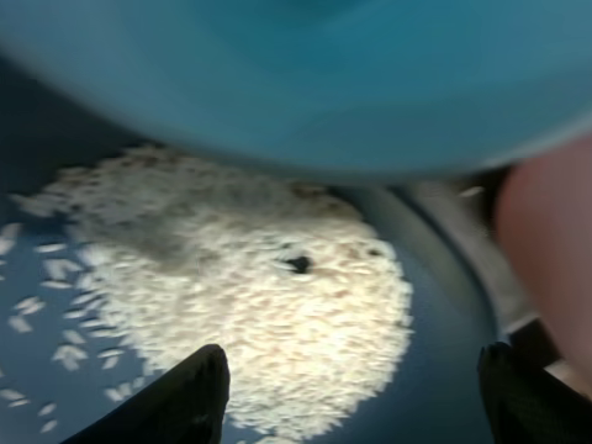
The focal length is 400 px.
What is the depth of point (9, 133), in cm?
10.2
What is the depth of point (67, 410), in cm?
14.4
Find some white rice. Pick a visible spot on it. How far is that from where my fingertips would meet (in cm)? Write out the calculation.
Where the fingertips would meet: at (351, 364), depth ~ 9.5 cm
White rice: at (202, 232), depth ~ 11.4 cm
Ahead = object depth - fingertip depth = 11.4 - 9.5 = 1.9 cm
Right of the fingertips ~ -4.3 cm
Down from the fingertips ~ -3.1 cm
Total distance = sqrt(ahead**2 + right**2 + down**2) = sqrt(1.9**2 + (-4.3)**2 + (-3.1)**2) = 5.6 cm
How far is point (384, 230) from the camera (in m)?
0.123
